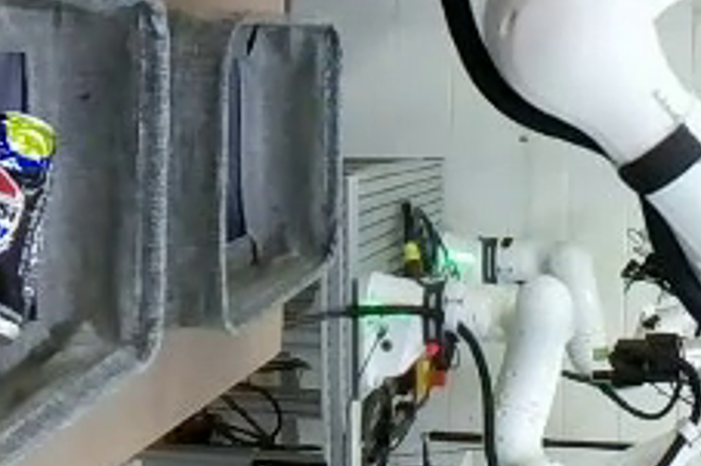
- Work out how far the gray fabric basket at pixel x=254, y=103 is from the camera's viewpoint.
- The estimated depth of the gray fabric basket at pixel x=254, y=103 from the camera is 0.977 m.
